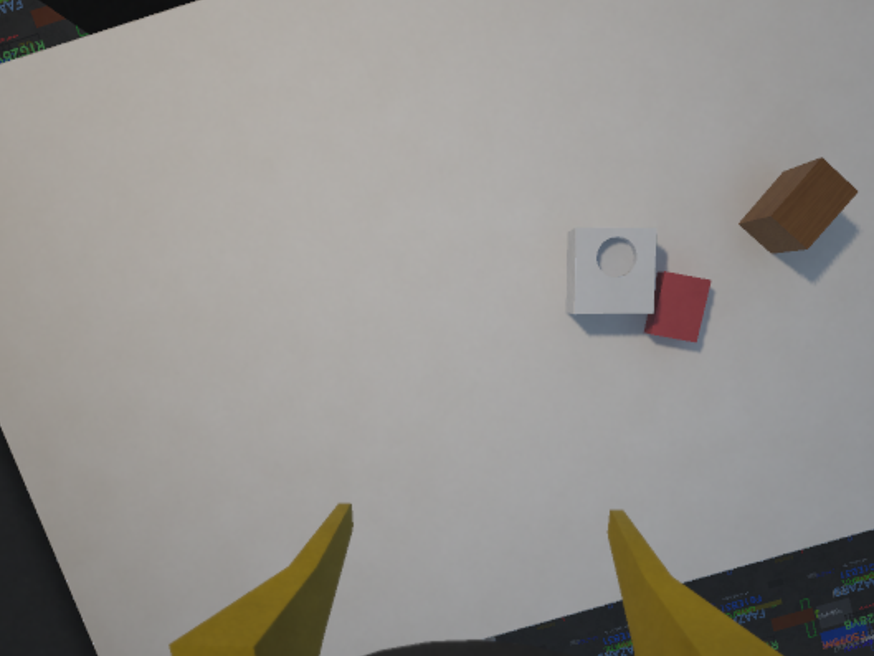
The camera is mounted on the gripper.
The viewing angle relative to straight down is 4 deg.
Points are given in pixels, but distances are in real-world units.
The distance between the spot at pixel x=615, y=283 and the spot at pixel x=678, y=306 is 5.9 centimeters.
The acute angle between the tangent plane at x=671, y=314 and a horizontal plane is 0 deg.
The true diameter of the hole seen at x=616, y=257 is 2.9 centimeters.
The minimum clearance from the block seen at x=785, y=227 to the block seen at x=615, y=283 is 7.5 centimeters.
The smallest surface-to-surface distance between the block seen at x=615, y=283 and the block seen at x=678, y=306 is 0.7 centimeters.
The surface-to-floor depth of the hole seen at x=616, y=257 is 0.9 centimeters.
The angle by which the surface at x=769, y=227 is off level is 89 deg.
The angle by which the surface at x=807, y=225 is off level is 0 deg.
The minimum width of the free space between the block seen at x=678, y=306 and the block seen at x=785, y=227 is 5.0 centimeters.
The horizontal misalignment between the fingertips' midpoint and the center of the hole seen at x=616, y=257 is 13.3 centimeters.
